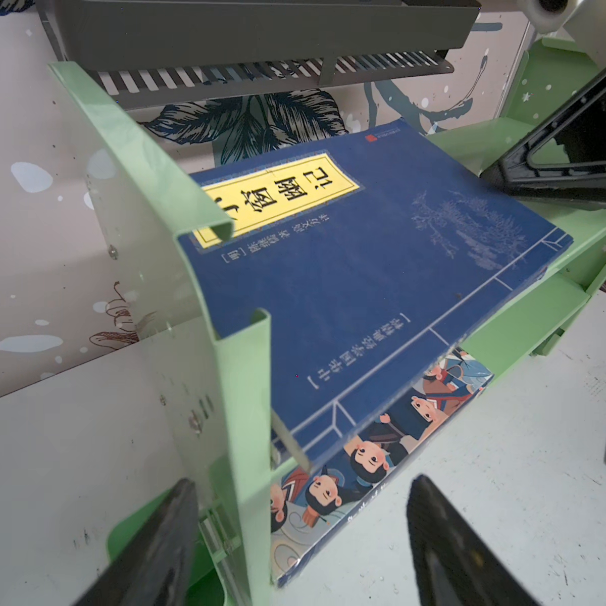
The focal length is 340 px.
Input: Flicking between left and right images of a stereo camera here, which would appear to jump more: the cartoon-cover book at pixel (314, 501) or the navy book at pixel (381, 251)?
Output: The navy book.
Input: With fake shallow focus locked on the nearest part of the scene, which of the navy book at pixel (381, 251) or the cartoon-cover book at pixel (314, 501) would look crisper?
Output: The navy book.
